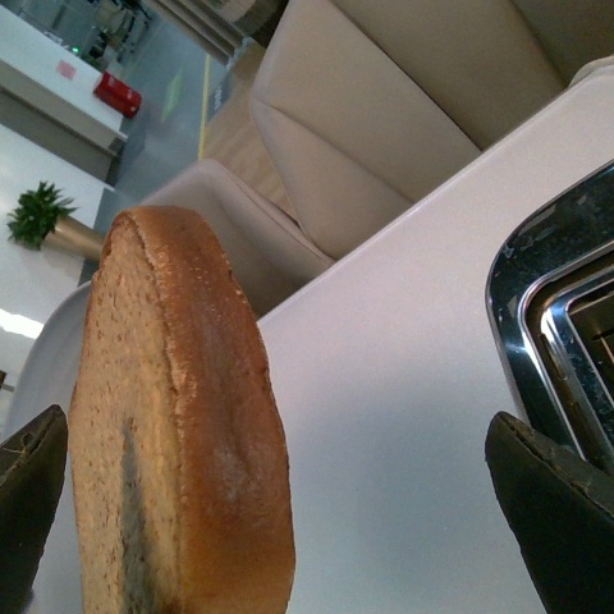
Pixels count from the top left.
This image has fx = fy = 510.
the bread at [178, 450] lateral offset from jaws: Left by 1.6 cm
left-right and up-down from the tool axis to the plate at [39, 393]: Left by 11.4 cm, down by 10.6 cm
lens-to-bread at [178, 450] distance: 7.2 cm
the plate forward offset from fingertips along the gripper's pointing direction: 14.0 cm
